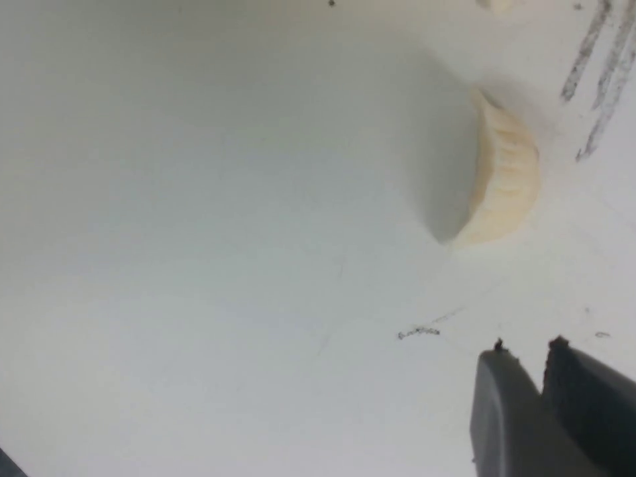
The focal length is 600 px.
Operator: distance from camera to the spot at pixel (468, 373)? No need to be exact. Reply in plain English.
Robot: I'd say 9 inches.
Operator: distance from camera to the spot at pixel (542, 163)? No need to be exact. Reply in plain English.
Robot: I'd say 9 inches.
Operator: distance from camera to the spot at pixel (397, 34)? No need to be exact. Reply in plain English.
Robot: I'd say 9 inches.
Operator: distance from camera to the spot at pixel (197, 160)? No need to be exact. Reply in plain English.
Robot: I'd say 10 inches.
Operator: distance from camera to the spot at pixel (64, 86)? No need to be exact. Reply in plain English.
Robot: I'd say 11 inches.
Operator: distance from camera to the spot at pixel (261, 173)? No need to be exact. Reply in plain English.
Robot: I'd say 10 inches.
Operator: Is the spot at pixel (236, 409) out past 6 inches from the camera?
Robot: Yes.
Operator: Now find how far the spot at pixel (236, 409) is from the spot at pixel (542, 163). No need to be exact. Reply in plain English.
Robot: It's about 6 inches.
